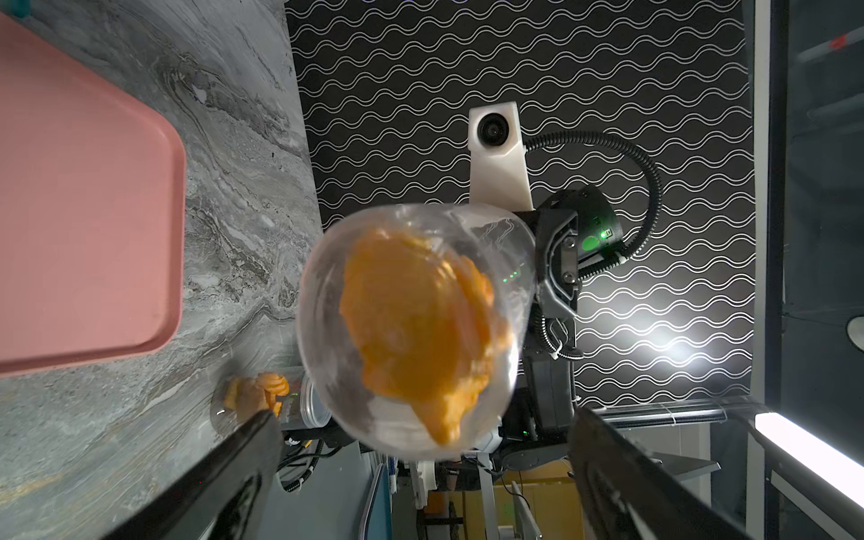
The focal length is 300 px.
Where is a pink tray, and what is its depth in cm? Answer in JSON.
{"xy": [91, 150], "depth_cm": 24.8}
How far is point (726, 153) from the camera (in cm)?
62.1
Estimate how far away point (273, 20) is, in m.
0.569
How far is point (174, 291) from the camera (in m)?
0.304
